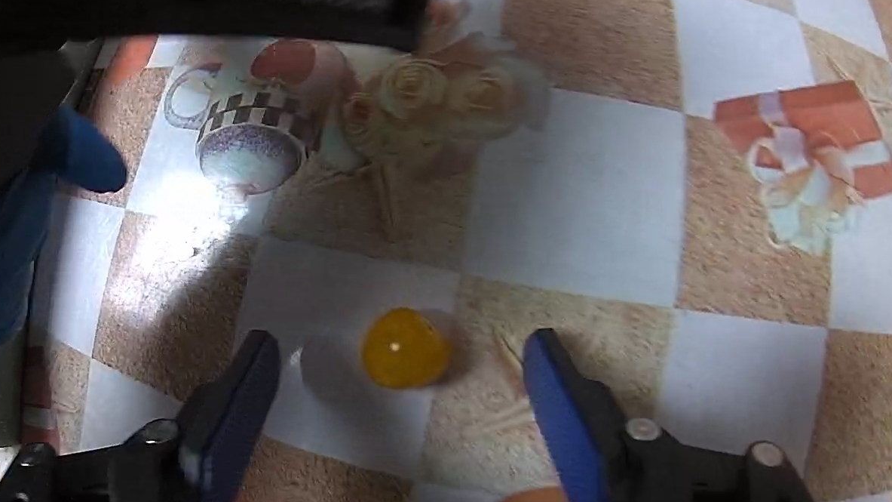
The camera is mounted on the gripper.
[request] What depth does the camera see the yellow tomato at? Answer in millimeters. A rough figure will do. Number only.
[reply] 114
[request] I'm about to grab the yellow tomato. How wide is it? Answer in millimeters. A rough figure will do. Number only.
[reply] 22
